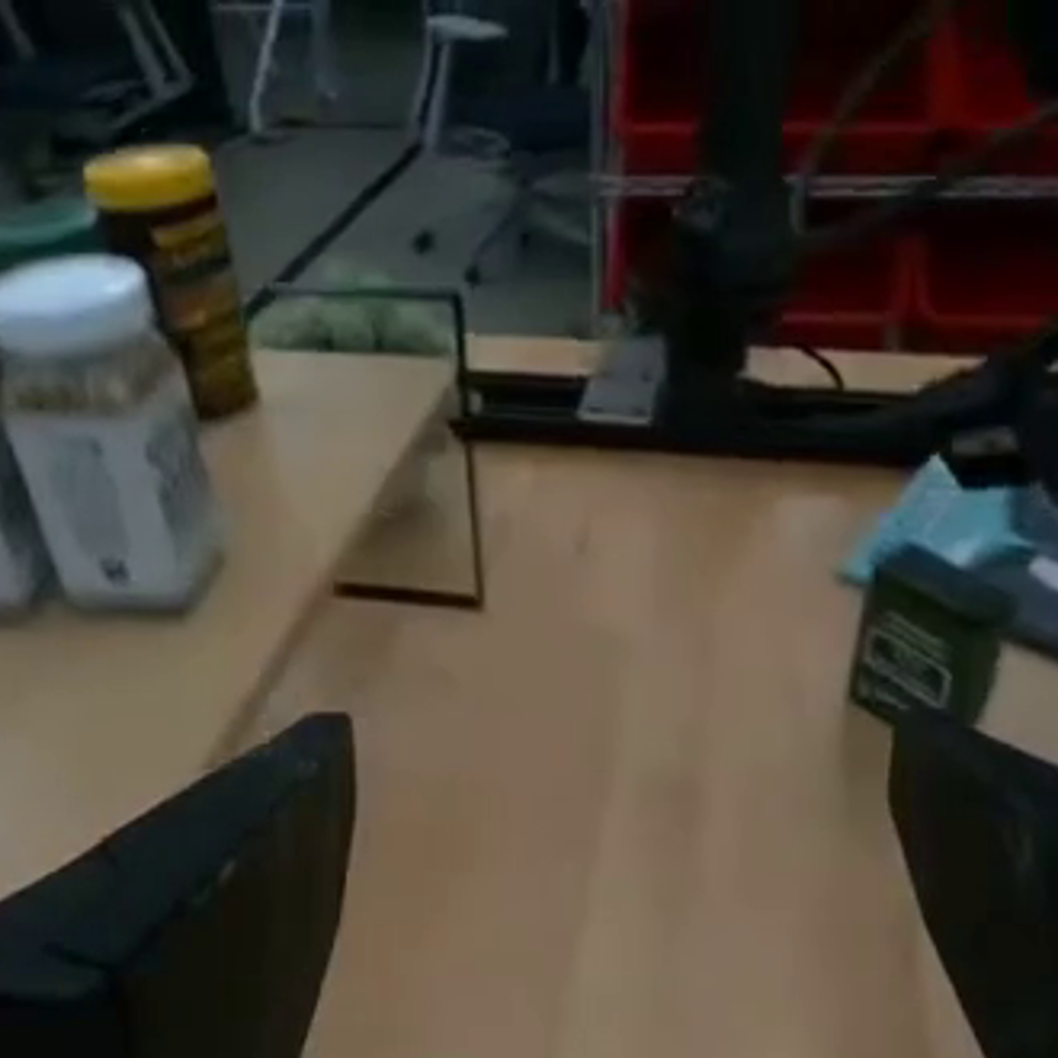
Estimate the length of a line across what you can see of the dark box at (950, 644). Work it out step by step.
Actual size ≈ 5.9 cm
Edge pixels: (861, 622), (998, 656)
Size in the image = √((998 - 861)² + (656 - 622)²) = 141 px
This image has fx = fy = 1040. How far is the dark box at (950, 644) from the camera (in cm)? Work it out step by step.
Depth = focal length × actual size / size in the image = 1040 × 5.9 / 141 = 43.5 cm
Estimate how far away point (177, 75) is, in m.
3.879
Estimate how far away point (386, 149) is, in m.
4.320
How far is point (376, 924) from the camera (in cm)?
40.9
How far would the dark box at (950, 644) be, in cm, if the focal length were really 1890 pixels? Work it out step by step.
Depth = focal length × actual size / size in the image = 1890 × 5.9 / 141 = 79.1 cm
